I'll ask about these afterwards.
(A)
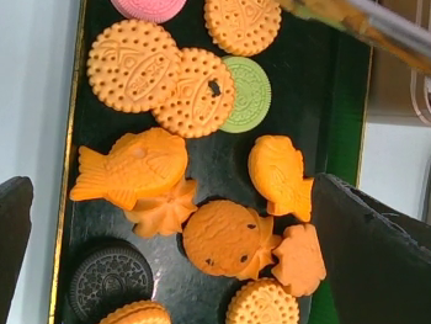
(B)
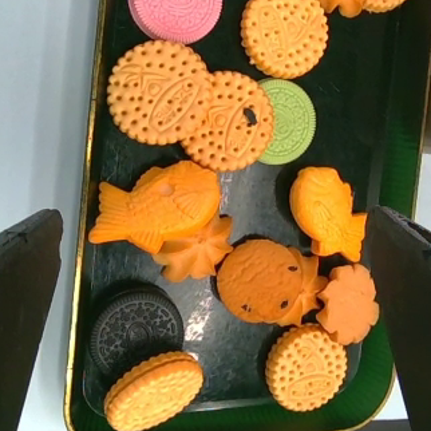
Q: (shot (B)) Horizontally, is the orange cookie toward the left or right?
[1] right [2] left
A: 1
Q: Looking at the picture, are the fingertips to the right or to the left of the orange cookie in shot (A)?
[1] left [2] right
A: 2
